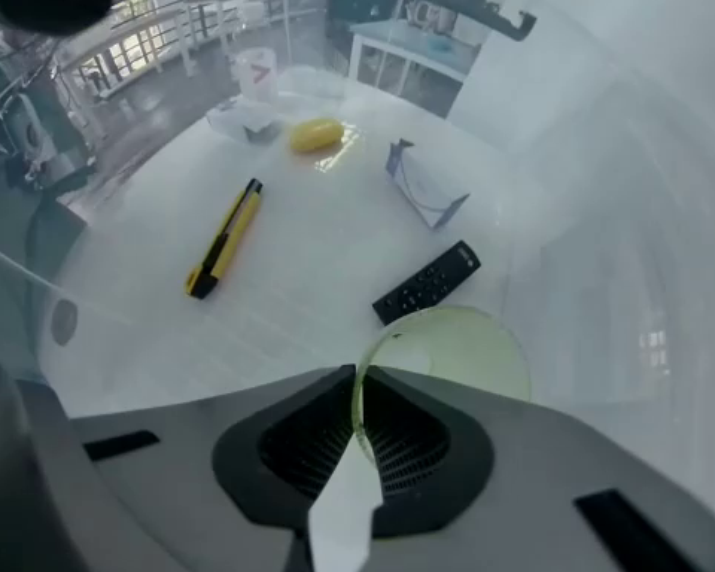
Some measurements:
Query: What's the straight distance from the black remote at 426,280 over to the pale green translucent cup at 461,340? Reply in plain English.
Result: Around 0.104m, point to point.
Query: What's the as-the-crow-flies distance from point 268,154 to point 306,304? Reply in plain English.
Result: Roughly 0.207m in a straight line.
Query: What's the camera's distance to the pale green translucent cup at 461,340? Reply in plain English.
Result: 0.131m or so.
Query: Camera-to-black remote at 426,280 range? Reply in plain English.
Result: It's about 0.226m away.
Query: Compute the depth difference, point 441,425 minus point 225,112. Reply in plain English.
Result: Roughly -0.172m.
